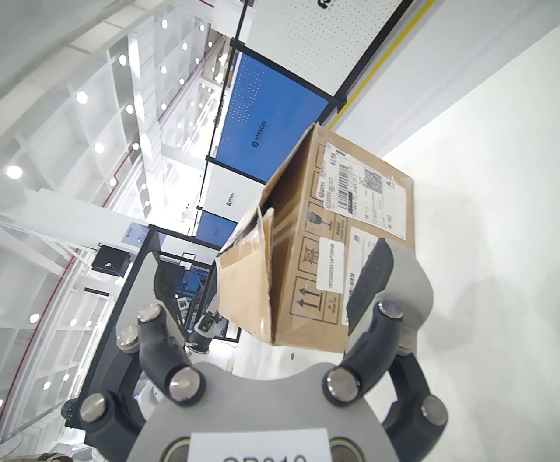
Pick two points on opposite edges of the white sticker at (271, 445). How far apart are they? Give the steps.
Physical span ≈ 3.2 cm
Endpoints: (190, 445), (329, 445)
Span in pixels = 329 − 190 = 139 px
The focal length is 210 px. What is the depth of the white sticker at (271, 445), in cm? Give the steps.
Distance from the camera = focal length × physical span / span in pixels = 210 × 3.2 / 139 = 4.8 cm
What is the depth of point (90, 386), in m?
0.665
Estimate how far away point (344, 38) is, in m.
1.600
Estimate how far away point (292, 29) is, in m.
1.593
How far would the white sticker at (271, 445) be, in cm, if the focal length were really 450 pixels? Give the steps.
Distance from the camera = focal length × physical span / span in pixels = 450 × 3.2 / 139 = 10.4 cm
